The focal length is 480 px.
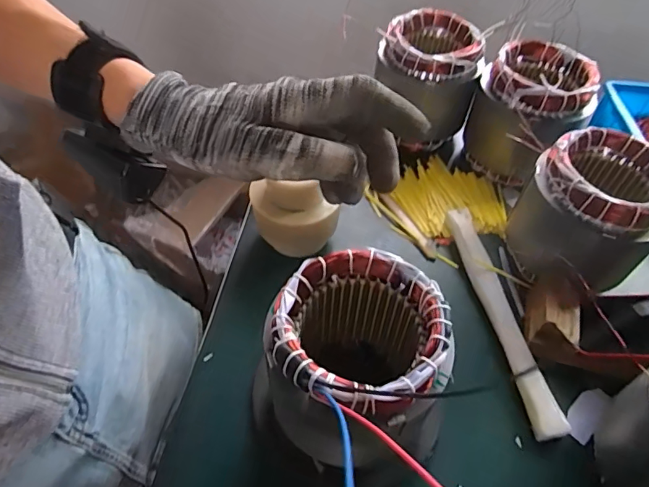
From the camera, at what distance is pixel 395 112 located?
264mm

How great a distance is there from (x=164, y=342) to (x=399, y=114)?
1.385 ft

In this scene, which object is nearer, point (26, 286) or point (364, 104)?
point (364, 104)

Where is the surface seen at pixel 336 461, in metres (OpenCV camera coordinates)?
(0.011, 0.198, 0.433)

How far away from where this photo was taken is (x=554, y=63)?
0.683m

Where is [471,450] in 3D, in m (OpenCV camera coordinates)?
(0.150, 0.212, 0.487)

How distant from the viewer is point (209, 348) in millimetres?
539

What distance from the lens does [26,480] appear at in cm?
37.0

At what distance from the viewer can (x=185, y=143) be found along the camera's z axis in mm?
255

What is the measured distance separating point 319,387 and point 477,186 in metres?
0.483

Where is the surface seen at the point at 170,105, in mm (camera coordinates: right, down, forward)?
(-85, -76, 262)

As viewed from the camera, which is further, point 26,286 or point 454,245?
point 454,245

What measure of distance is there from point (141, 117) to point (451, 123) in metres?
0.573

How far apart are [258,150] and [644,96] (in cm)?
78.3

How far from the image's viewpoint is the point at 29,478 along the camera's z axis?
37.2cm

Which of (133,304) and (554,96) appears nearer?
(133,304)

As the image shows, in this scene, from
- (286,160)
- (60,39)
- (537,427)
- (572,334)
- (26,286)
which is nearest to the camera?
(286,160)

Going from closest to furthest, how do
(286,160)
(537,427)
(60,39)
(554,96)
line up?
(286,160), (60,39), (537,427), (554,96)

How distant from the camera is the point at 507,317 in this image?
1.823ft

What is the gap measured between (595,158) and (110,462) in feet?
2.058

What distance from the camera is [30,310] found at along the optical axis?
325mm

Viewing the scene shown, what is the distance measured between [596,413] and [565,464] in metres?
0.072

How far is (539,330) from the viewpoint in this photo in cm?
52.6
